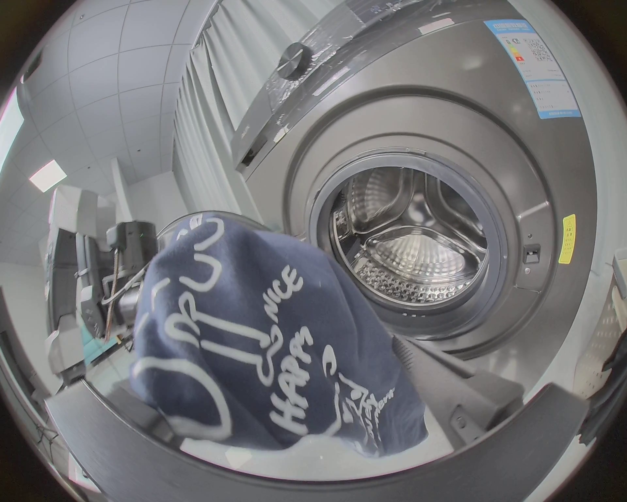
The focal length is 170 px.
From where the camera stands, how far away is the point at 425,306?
12.19 inches

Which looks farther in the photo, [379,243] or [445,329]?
[379,243]

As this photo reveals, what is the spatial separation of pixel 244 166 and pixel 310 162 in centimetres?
20.3

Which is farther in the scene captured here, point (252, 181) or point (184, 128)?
point (184, 128)

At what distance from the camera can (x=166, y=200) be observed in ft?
9.94

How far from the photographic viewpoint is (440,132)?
0.13m

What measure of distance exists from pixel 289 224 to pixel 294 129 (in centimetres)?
19.5

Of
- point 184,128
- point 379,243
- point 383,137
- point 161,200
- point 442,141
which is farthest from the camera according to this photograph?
point 161,200

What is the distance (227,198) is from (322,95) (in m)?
1.41

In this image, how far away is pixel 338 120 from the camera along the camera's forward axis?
192 mm

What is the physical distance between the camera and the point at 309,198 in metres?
0.30

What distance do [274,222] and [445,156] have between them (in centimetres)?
34.9

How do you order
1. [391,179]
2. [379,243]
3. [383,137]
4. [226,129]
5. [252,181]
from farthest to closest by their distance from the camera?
[226,129]
[379,243]
[391,179]
[252,181]
[383,137]

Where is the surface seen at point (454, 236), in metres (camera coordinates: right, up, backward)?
(0.390, 0.039, -0.388)

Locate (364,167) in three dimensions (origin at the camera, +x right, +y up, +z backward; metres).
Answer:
(0.065, 0.107, -0.202)

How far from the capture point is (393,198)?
1.509 ft

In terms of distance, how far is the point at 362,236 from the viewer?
0.61 meters

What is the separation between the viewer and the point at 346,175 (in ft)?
0.73

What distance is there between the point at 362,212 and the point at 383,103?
429mm

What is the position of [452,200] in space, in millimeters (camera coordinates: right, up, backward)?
(354, 126, -349)

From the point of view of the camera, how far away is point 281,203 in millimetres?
347

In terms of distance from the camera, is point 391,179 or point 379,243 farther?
point 379,243

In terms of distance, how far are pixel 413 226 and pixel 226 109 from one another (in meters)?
1.59
